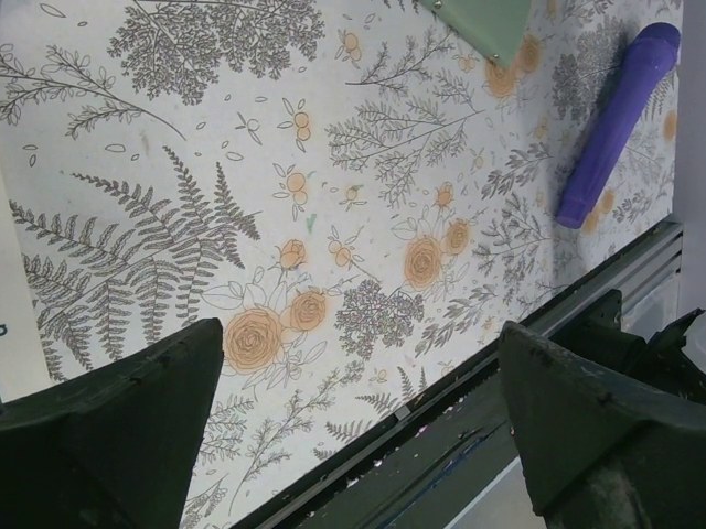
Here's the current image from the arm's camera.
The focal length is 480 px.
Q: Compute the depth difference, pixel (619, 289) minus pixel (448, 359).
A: 0.186m.
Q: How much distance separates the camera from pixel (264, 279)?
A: 0.286m.
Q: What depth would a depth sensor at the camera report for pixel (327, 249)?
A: 0.310m.
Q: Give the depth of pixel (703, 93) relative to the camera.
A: 0.603m.
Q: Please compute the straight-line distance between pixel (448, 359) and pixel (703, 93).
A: 0.521m.
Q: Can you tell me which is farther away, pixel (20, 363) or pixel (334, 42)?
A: Pixel (334, 42).
